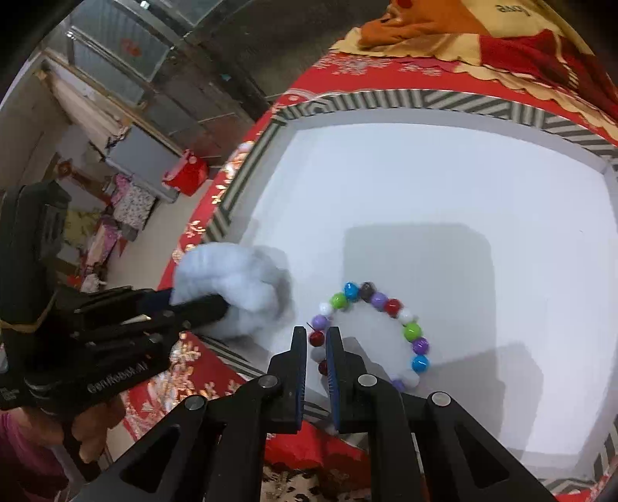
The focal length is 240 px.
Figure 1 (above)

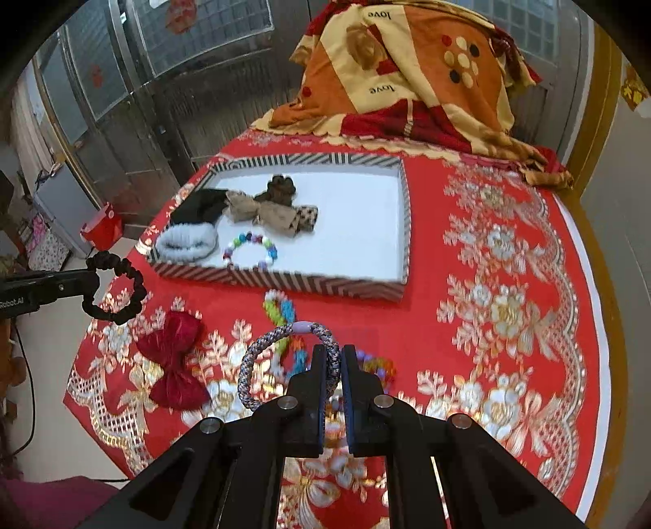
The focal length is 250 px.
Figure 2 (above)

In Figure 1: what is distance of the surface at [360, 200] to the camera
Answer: I'd estimate 6.4 inches.
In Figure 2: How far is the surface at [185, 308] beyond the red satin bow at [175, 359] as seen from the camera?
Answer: 2.0 inches more distance.
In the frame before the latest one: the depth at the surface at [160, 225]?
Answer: Roughly 89.9 inches from the viewpoint.
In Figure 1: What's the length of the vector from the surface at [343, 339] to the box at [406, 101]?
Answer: They're about 7.3 inches apart.
